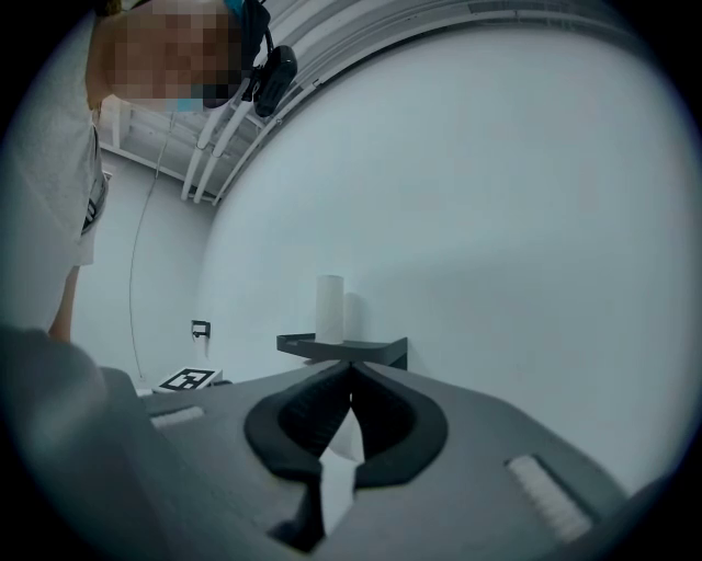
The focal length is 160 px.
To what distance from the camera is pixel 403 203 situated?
0.26 metres

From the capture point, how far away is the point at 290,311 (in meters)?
0.37

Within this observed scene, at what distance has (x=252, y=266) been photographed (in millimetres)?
549

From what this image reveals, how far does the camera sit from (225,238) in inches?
37.56

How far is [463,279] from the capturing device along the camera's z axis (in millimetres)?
189

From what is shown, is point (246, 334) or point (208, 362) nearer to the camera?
point (246, 334)

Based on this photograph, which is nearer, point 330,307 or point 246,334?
point 330,307

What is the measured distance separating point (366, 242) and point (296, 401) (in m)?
0.26

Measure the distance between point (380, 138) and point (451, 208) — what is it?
0.28m

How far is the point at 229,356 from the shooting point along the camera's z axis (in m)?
0.56

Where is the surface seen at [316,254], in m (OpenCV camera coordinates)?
(-0.079, -0.055, 0.358)

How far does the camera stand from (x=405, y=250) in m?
0.24

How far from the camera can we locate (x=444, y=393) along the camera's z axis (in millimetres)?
61

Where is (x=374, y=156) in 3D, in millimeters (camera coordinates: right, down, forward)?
(50, -281, 324)

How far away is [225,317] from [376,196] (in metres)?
0.80

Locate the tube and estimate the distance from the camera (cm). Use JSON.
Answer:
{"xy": [329, 307], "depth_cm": 24.2}

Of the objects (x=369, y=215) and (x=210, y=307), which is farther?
(x=210, y=307)

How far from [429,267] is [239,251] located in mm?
800

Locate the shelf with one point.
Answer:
(343, 346)
